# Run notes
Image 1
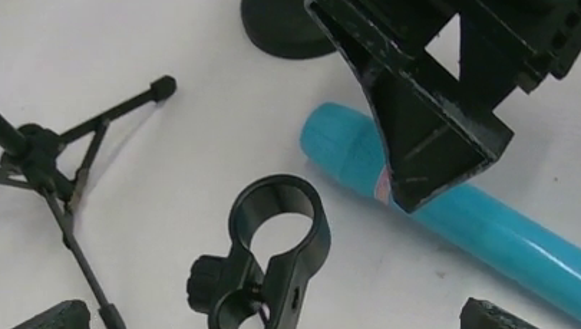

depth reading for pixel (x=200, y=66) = 48.4 centimeters.
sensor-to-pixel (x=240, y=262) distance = 17.8 centimeters.
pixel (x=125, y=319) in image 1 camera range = 38.8 centimeters.
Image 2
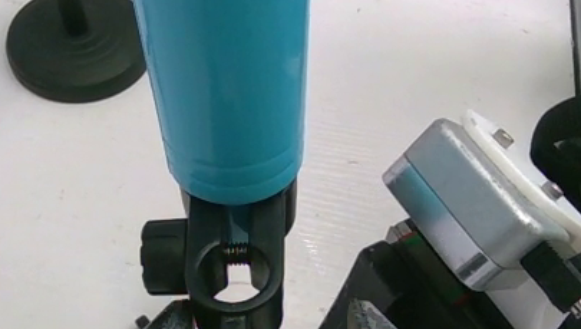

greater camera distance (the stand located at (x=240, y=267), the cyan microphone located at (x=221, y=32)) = The stand.
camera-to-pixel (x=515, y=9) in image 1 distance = 25.3 centimeters.
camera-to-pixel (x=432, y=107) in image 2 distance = 48.6 centimeters.
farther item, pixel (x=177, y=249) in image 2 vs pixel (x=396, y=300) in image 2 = Pixel (x=396, y=300) in image 2.
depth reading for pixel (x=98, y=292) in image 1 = 37.8 centimeters.
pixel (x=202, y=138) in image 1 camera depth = 44.8 centimeters.
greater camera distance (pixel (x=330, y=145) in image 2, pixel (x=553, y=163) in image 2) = Pixel (x=330, y=145) in image 2.
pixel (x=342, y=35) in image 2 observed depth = 51.9 centimeters.
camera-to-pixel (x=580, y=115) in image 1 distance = 38.7 centimeters.
